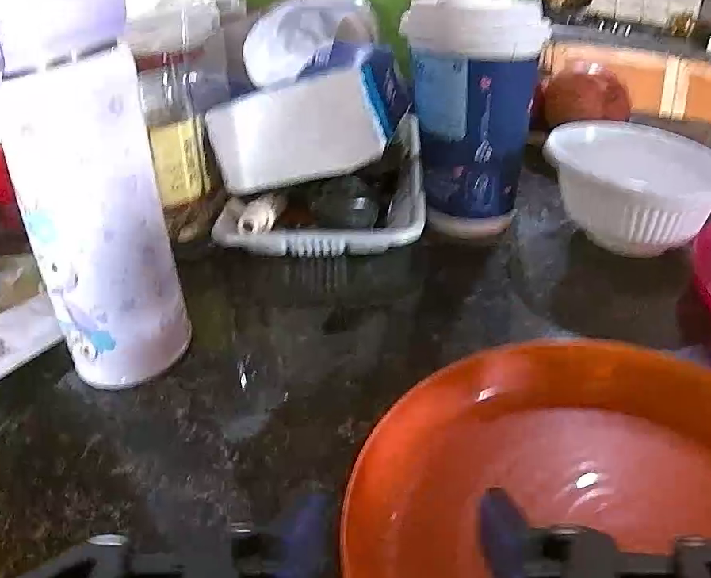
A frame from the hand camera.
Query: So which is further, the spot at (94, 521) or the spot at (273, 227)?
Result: the spot at (273, 227)
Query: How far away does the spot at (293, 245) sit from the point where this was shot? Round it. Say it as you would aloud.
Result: thirty-five centimetres
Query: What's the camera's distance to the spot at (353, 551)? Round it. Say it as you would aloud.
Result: sixteen centimetres
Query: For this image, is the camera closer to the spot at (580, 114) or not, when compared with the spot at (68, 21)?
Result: no
